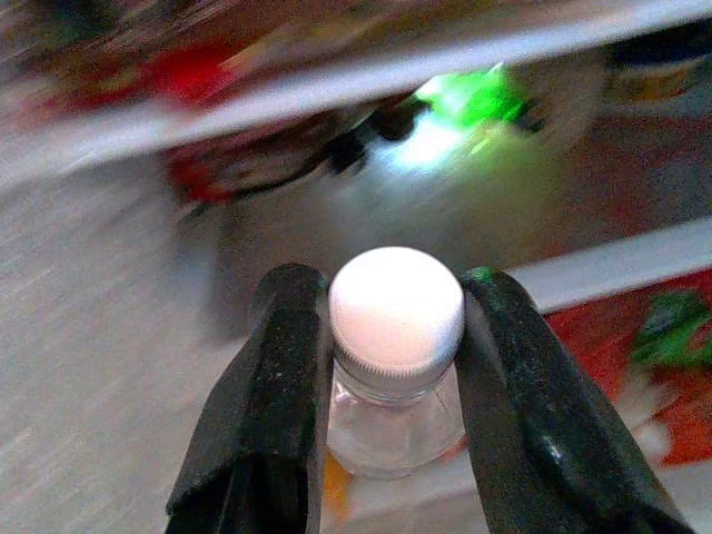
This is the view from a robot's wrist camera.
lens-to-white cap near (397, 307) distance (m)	0.09
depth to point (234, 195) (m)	0.37
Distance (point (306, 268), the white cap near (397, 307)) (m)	0.02
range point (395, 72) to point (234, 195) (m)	0.25
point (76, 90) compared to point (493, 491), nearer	point (493, 491)
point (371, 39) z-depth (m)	0.14
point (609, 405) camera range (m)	0.06
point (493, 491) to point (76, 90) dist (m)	0.16
